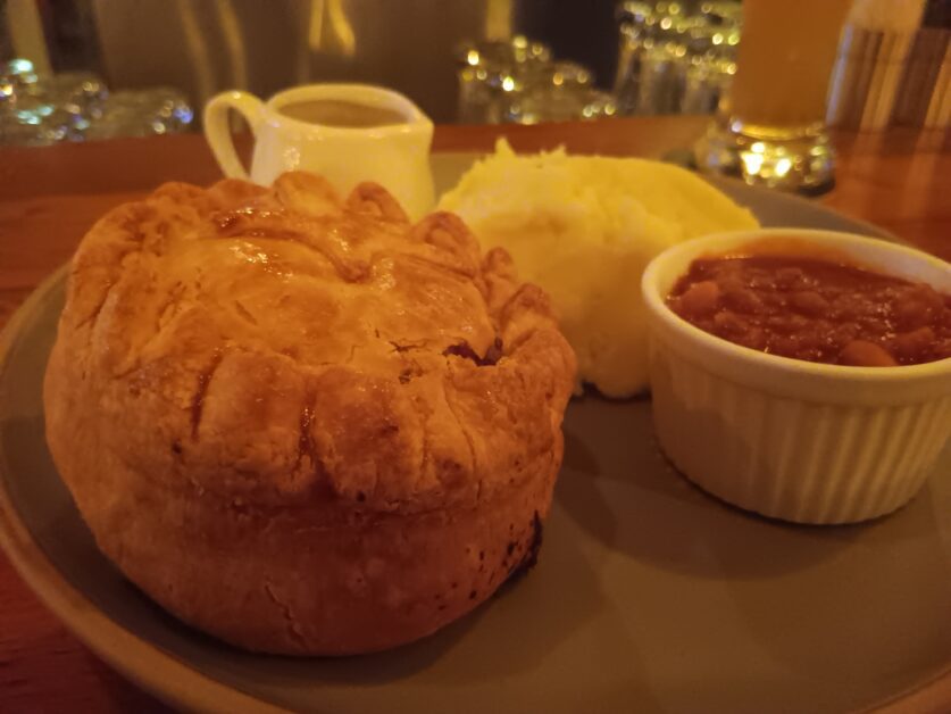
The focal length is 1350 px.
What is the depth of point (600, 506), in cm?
36.2
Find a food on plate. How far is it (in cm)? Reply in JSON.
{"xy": [303, 409], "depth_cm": 30.4}
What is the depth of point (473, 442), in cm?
30.8
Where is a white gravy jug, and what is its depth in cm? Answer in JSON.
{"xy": [332, 139], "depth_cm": 42.9}
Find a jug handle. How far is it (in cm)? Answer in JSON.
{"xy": [224, 127], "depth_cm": 46.8}
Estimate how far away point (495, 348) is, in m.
0.339
